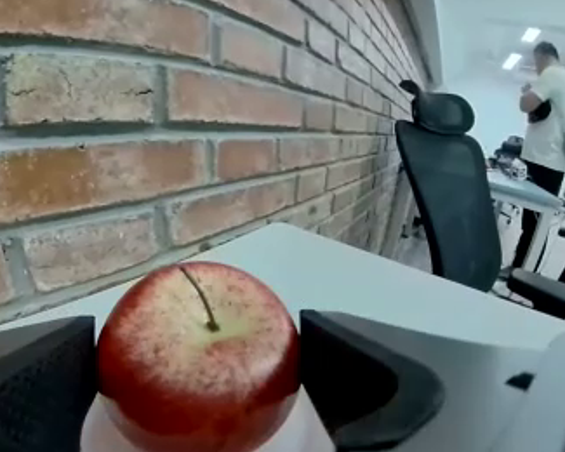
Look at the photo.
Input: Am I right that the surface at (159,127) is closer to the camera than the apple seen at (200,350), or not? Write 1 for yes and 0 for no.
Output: 0
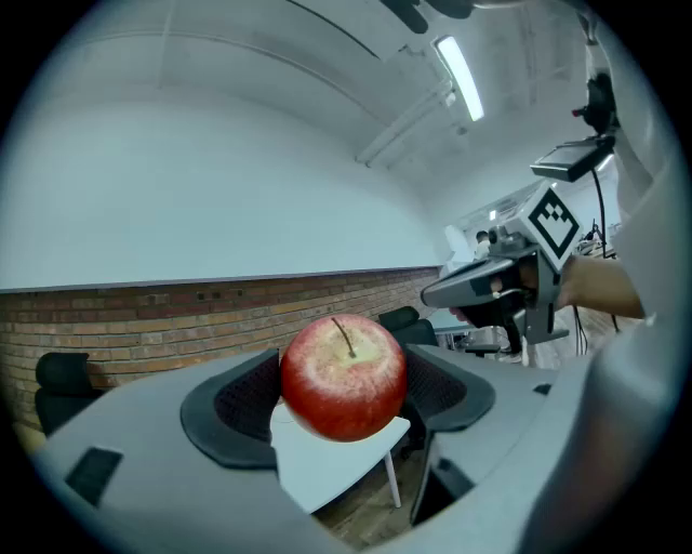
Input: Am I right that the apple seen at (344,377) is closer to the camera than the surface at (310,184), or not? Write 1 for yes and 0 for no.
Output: 1
